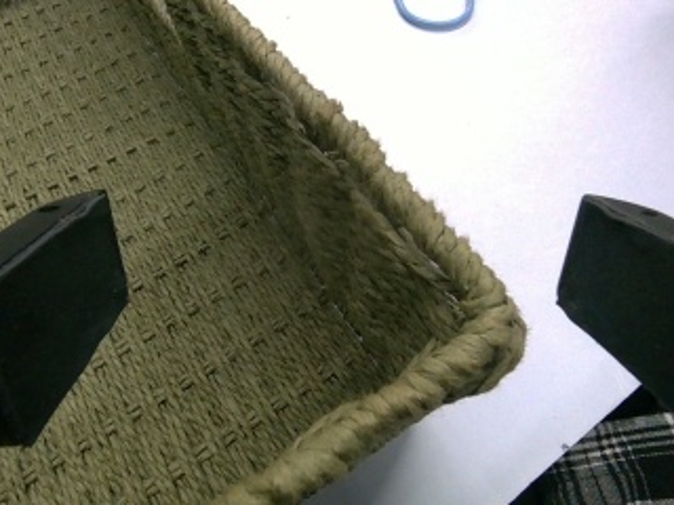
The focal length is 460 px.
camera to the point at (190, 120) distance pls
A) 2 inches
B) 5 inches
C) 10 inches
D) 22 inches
C) 10 inches
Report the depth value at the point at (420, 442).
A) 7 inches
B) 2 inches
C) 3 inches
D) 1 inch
A) 7 inches
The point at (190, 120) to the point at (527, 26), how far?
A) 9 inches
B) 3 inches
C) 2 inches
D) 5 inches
A) 9 inches
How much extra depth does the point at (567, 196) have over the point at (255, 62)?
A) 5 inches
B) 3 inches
A) 5 inches
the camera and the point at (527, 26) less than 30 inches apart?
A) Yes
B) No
A) Yes
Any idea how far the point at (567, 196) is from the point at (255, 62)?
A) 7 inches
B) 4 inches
A) 7 inches
